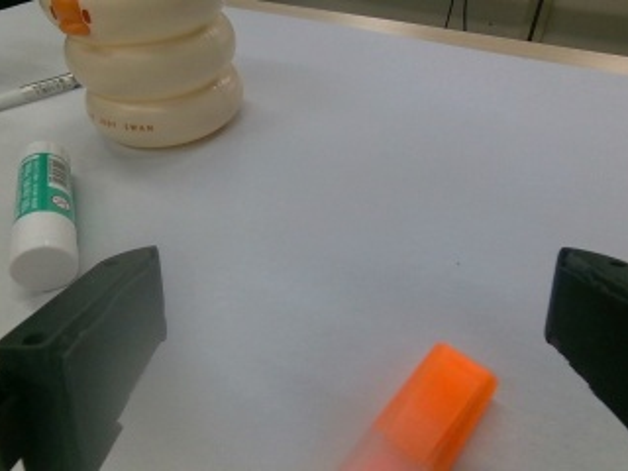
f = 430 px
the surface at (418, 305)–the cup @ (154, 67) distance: 0.187 metres
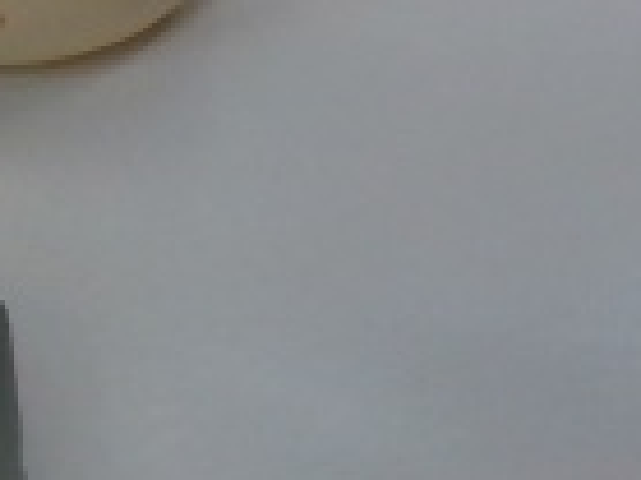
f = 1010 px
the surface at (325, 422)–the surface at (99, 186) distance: 0.090 metres
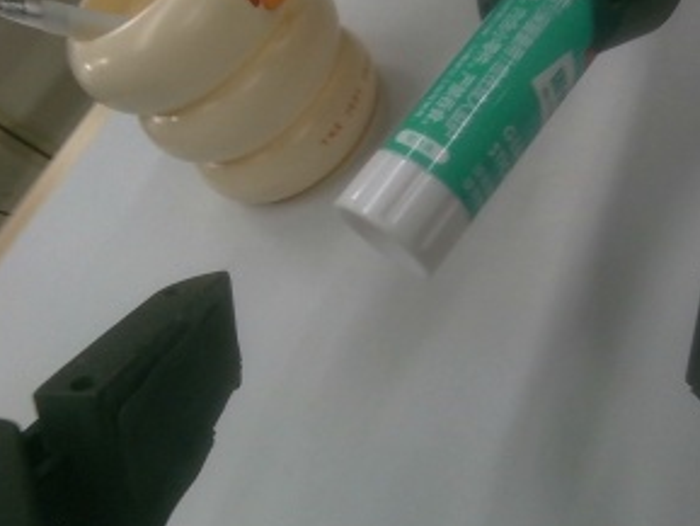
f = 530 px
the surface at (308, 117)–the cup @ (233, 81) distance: 0.034 metres
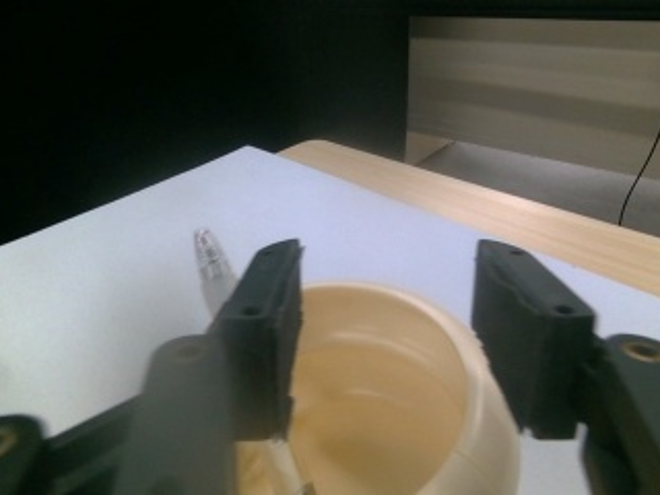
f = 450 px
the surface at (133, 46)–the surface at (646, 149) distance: 1.222 metres
